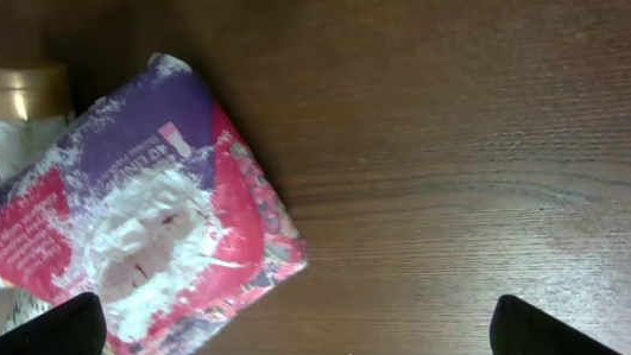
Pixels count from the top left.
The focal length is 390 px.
> camera to point (147, 350) distance pls
Give it in cm. No need to be exact.
That's 19 cm.
> I'm trying to figure out if point (289, 32) or point (218, 169) is closer to the camera. Which?
It's point (218, 169).
> In this picture, how far from the camera is point (229, 283) in cm? No need to be exact.
The depth is 18 cm.
> How far from the camera would you say point (454, 50) is in cm? No need to be exact.
Estimated at 20 cm.
> camera to point (581, 234) distance pls
Give it in cm. No need to be exact.
Maybe 22 cm.
> Give the depth of point (427, 100) relative to the camera. Give it in cm. No need to be exact.
Looks like 20 cm.
